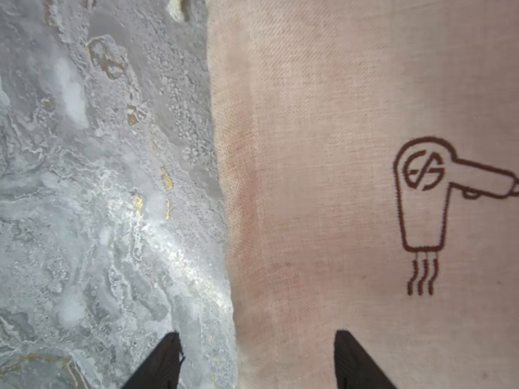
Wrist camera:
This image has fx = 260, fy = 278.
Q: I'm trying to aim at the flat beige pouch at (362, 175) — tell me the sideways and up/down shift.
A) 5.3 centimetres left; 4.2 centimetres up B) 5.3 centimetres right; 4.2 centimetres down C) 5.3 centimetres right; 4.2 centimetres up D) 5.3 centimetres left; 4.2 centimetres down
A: C
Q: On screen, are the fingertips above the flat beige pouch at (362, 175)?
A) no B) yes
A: A
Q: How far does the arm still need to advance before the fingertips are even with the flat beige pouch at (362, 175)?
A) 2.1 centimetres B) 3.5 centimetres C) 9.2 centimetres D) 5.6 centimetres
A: D
